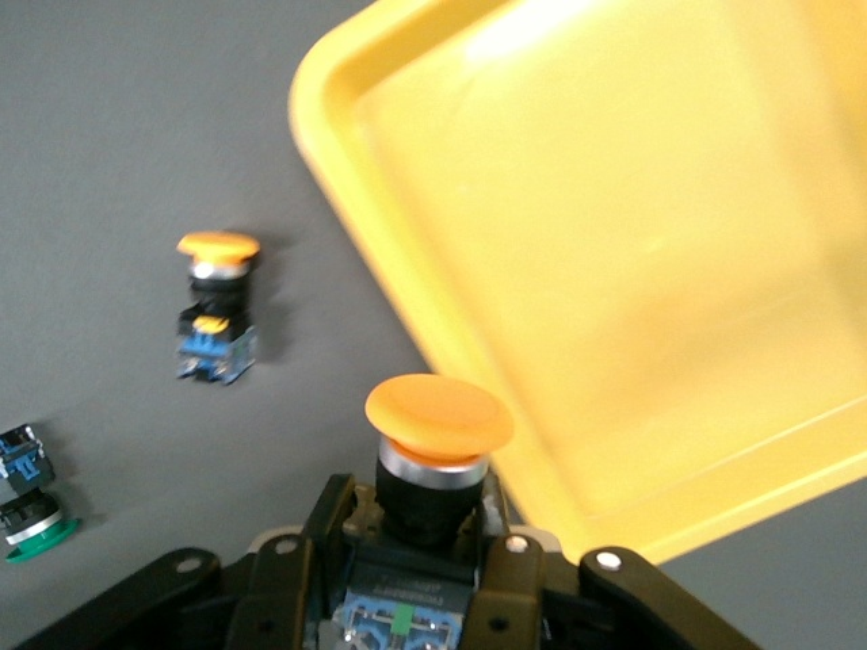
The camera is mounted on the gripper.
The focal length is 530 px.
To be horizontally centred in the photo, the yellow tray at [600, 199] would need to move left.
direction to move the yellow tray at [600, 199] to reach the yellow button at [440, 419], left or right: left
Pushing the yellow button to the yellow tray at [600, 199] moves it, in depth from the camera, farther
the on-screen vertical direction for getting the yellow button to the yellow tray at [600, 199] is up
